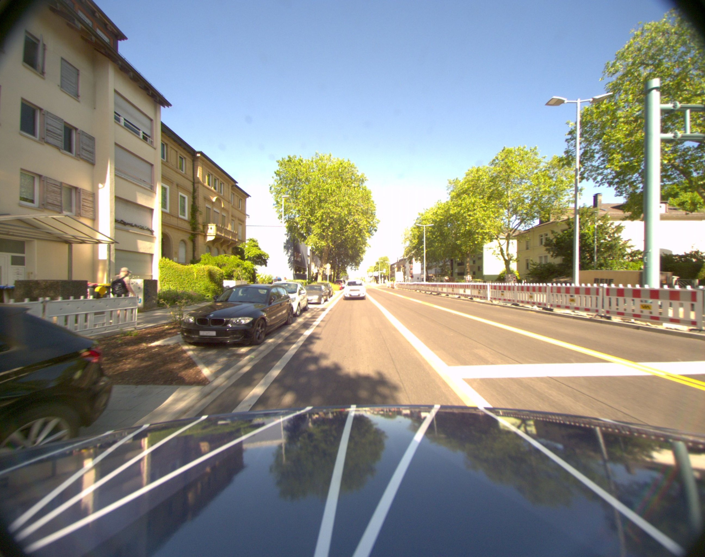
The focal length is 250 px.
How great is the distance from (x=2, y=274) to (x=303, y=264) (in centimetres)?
4881

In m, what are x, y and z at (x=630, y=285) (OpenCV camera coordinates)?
(17.12, 0.25, 15.33)

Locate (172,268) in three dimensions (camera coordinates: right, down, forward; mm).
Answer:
(-11413, -778, 15547)

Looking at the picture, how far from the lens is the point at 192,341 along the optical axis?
5.08 meters

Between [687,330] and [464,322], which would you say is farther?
[464,322]

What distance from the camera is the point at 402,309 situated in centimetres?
1377

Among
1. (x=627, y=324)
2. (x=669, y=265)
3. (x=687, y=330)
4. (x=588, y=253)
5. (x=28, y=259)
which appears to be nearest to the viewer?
(x=687, y=330)

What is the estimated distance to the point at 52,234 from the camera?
10.7 meters

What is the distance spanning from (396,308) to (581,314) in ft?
25.8

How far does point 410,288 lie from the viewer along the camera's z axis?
117ft

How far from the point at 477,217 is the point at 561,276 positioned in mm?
13333

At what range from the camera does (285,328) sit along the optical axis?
8310 mm

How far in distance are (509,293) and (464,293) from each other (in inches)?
200

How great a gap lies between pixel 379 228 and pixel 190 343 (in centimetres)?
3540

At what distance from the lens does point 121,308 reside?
22.3ft

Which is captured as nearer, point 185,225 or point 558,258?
point 185,225

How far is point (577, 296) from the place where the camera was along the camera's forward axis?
877 cm

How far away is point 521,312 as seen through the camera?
1125 centimetres

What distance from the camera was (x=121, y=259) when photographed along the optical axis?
532 inches

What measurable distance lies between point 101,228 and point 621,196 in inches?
1324

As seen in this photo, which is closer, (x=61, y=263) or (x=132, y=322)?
(x=132, y=322)

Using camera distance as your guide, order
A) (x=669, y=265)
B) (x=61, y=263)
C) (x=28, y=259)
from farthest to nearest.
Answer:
1. (x=669, y=265)
2. (x=61, y=263)
3. (x=28, y=259)

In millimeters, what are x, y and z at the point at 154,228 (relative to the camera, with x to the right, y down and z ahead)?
(-12526, -3312, 15523)
